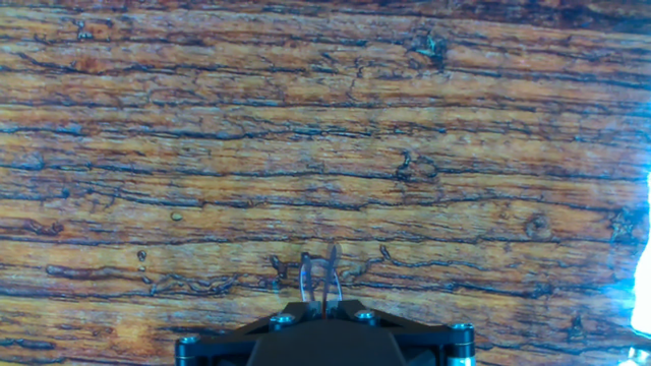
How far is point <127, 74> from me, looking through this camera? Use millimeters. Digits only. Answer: 284
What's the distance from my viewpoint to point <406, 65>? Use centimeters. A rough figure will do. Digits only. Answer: 29
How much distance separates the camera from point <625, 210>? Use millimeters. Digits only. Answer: 309
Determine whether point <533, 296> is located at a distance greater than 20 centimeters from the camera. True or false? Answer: True
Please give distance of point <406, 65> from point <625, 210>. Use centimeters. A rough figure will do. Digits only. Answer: 18
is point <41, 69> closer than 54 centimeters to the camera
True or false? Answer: True
